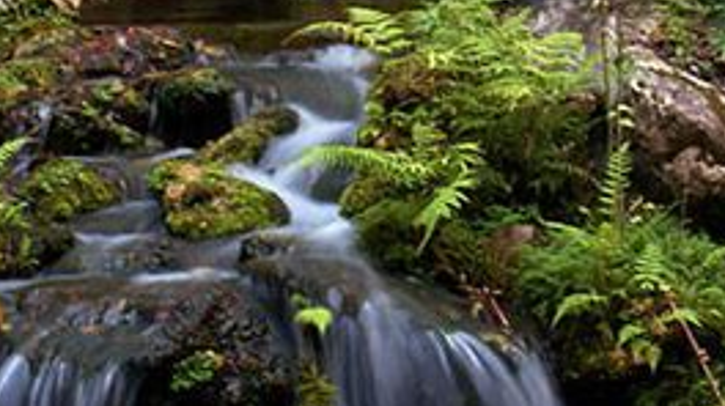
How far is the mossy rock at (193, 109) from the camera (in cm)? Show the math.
Opposite edges: (153, 109), (234, 109)
True size ≈ 27.2 cm
Apparent size = 234 − 153 = 81 px
Focal length ≈ 1920 px
Depth = focal length × true size / apparent size = 1920 × 27.2 / 81 = 644.7 cm
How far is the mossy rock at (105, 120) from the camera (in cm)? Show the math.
Opposite edges: (50, 116), (151, 116)
True size ≈ 32.9 cm
Apparent size = 151 − 50 = 101 px
Depth = focal length × true size / apparent size = 1920 × 32.9 / 101 = 625.4 cm
